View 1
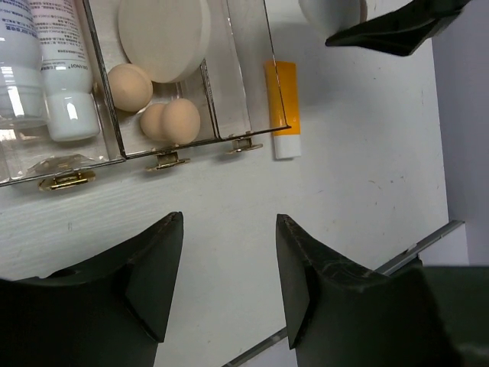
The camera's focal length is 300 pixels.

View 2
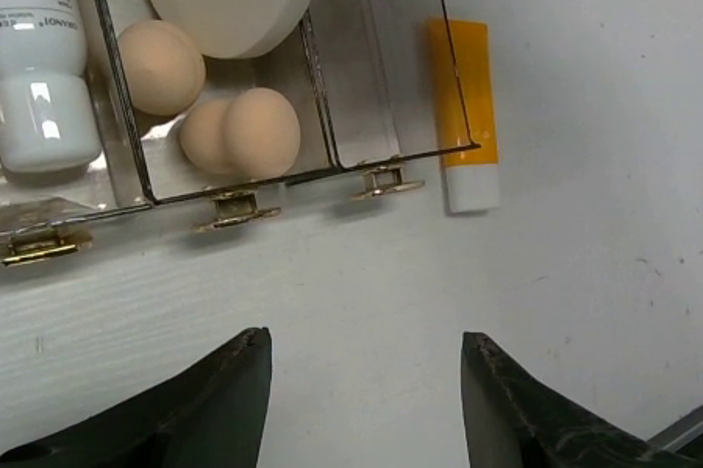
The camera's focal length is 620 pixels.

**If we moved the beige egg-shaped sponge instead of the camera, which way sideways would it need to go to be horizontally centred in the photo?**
right

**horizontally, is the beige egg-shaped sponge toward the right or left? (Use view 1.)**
left

